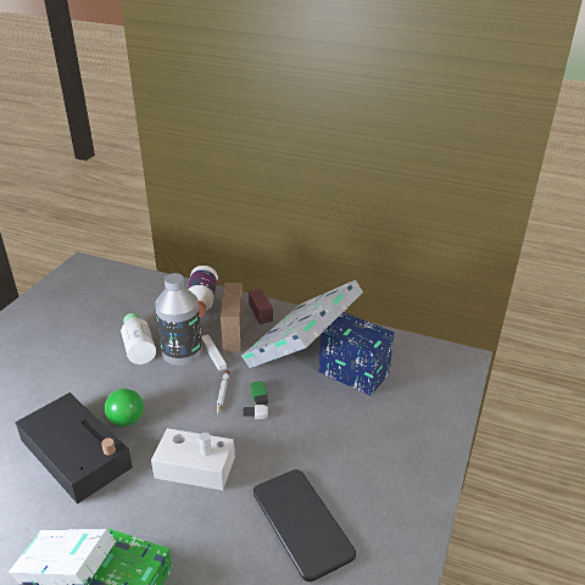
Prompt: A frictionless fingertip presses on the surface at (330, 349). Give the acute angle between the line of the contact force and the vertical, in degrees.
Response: 90°

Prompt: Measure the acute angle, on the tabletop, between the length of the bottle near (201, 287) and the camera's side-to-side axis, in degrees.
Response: 90°

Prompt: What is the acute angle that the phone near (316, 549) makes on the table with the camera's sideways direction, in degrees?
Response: 62°

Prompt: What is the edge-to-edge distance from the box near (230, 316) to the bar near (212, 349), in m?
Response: 0.010 meters

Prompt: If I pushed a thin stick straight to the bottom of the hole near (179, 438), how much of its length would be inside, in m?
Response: 0.014 meters

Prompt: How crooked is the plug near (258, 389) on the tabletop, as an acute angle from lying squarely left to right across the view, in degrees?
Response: 76°

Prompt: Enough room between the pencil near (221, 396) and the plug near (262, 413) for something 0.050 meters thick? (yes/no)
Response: No

